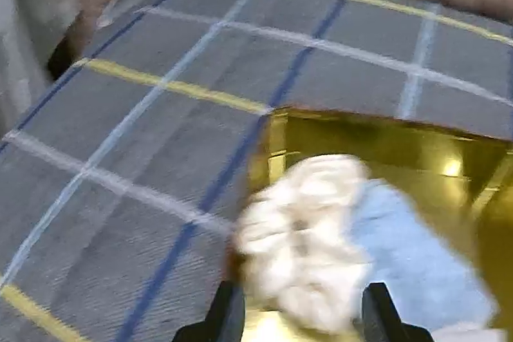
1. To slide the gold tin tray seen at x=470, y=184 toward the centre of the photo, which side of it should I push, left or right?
right
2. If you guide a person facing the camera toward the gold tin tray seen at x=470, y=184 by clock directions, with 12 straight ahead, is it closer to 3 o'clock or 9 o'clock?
9 o'clock
